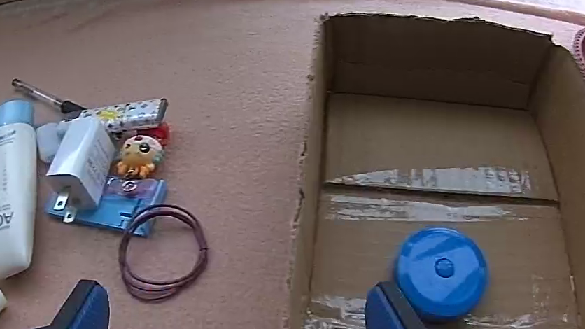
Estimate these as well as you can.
[INFO] length (the white charger at (79, 166)): 0.067 m.
